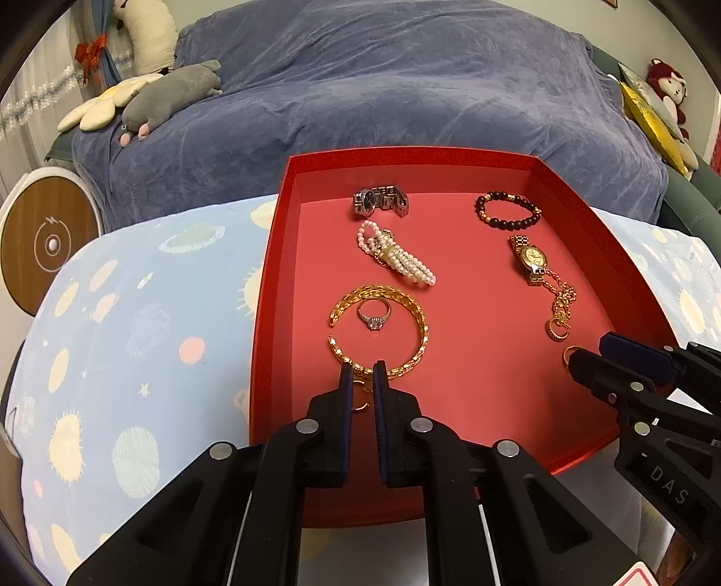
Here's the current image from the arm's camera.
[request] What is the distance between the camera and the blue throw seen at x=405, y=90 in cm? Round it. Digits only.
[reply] 55
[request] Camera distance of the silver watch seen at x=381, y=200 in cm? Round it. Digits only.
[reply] 22
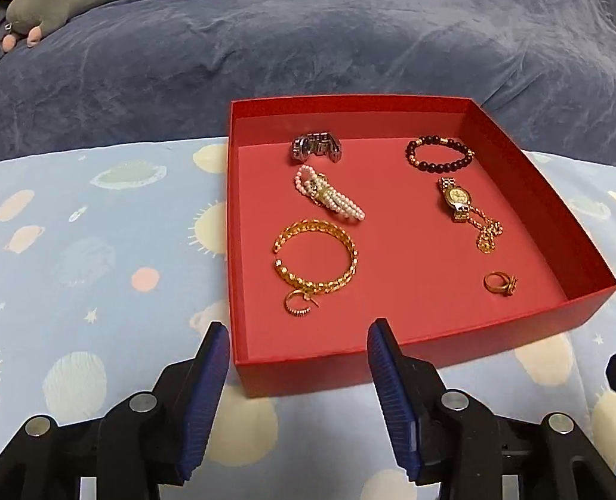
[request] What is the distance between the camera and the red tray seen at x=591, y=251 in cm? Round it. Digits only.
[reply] 20
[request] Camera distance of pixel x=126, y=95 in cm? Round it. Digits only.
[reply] 71
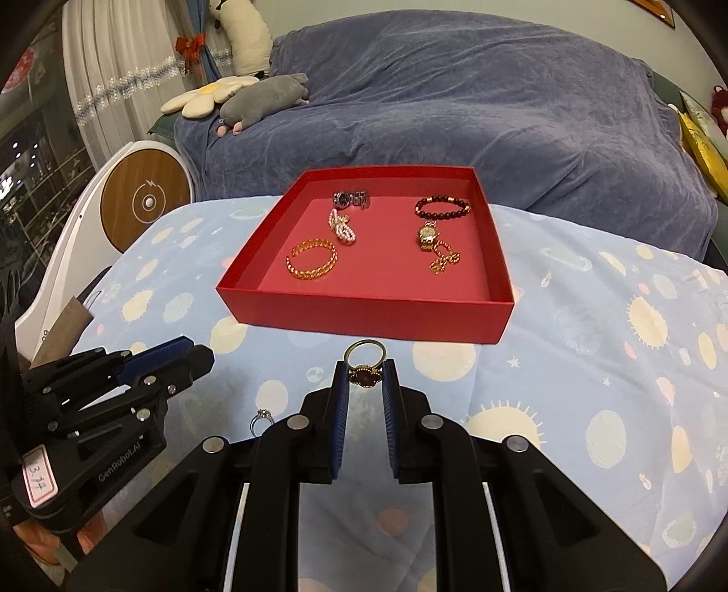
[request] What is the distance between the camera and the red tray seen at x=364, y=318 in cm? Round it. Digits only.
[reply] 21
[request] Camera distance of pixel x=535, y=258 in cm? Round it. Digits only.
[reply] 26
